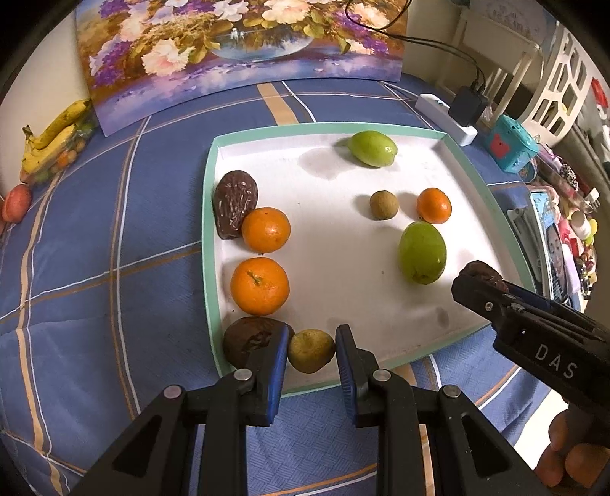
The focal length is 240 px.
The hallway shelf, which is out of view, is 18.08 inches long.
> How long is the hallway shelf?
18.08 inches
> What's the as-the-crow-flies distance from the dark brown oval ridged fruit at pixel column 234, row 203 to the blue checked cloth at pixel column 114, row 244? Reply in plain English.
Taking depth into account, the dark brown oval ridged fruit at pixel column 234, row 203 and the blue checked cloth at pixel column 114, row 244 are 14.3 cm apart.
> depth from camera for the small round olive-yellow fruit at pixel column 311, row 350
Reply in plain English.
The estimated depth of the small round olive-yellow fruit at pixel column 311, row 350 from the camera is 10.5 cm.
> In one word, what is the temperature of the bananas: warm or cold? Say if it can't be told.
Unknown
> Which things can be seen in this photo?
There are orange, green and brown fruits on a tray, bananas, a flower painting, a tablecloth and a black gripper.
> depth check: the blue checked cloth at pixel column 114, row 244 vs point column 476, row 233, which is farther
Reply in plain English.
Comparing point column 476, row 233 and the blue checked cloth at pixel column 114, row 244, the more distant object is point column 476, row 233.
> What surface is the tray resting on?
The tray is resting on a table covered with a blue cloth with white and tan stripes.
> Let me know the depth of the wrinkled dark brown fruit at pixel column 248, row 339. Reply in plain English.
The camera is separated from the wrinkled dark brown fruit at pixel column 248, row 339 by 13.1 cm.
